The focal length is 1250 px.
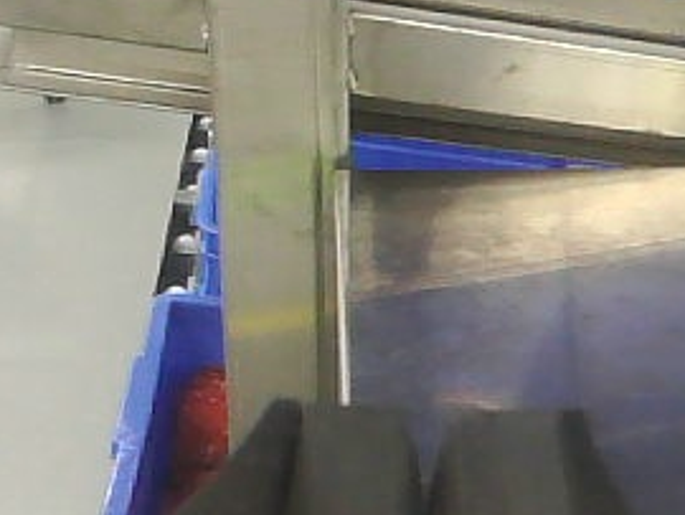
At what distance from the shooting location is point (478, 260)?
49.6cm

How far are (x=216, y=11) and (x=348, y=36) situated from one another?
0.06 meters

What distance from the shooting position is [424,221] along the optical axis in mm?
534

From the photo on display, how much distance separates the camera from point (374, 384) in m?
0.40

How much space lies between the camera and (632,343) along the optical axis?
435mm

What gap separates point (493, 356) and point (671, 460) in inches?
3.03

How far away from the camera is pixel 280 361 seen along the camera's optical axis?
0.64m

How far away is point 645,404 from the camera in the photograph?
394mm

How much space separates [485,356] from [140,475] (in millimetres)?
457

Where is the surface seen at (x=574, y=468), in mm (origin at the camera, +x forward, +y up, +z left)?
(103, -17, -19)

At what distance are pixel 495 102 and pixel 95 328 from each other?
1.57m

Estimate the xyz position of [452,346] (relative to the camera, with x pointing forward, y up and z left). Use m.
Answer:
(0.427, -0.030, -0.037)

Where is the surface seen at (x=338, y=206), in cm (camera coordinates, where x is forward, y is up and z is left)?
(55.0, 2.2, 0.2)

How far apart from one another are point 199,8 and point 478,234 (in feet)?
0.60

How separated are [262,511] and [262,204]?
50.5 centimetres

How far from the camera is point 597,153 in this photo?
63.0 cm

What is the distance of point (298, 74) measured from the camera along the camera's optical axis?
1.886ft

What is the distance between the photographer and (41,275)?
224.2cm

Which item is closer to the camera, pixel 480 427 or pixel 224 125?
pixel 480 427

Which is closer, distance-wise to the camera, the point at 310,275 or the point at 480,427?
the point at 480,427
